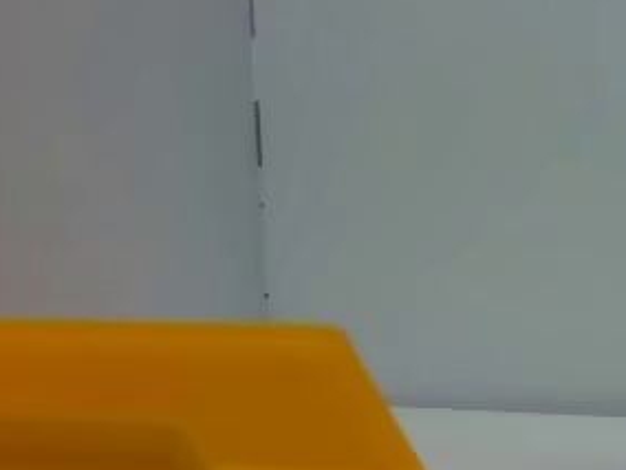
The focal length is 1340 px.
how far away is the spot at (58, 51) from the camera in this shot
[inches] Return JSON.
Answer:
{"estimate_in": 27}
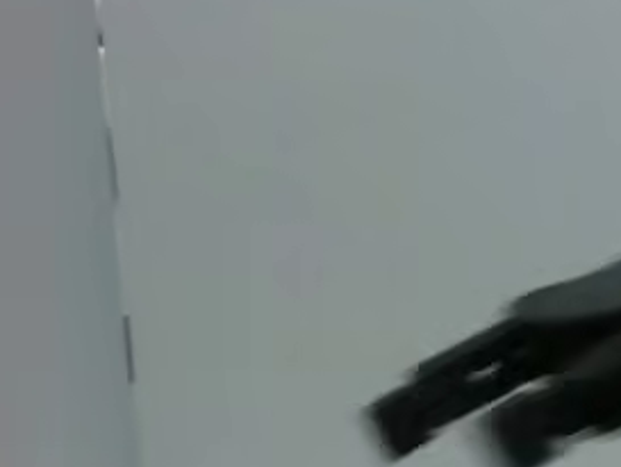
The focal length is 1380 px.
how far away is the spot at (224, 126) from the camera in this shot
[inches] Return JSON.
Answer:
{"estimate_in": 34}
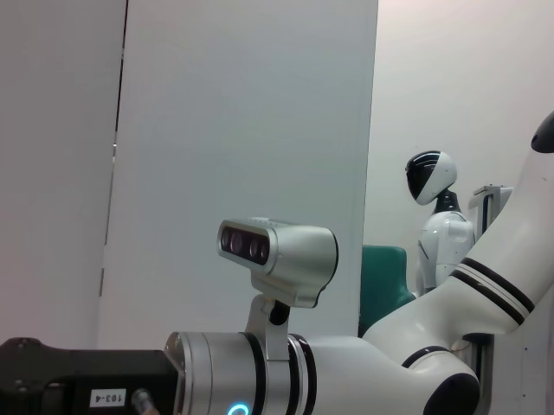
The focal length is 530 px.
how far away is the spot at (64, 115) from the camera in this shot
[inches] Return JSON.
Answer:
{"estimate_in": 28}
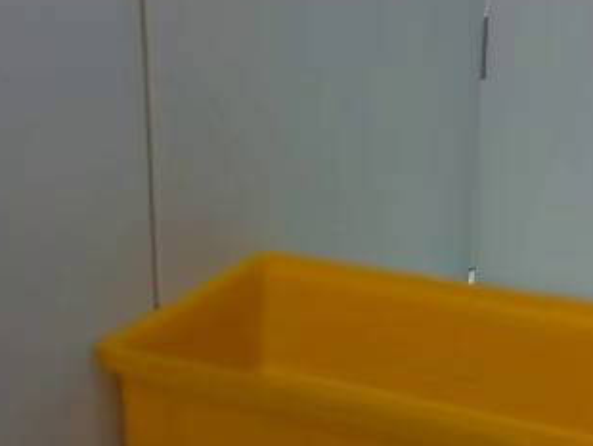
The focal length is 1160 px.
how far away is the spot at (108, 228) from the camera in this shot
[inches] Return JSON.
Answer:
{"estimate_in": 19}
